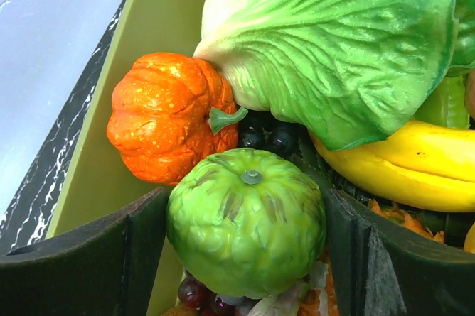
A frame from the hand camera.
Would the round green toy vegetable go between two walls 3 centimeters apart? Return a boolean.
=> False
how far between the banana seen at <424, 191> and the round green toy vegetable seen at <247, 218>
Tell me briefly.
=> Roughly 9.5 centimeters.
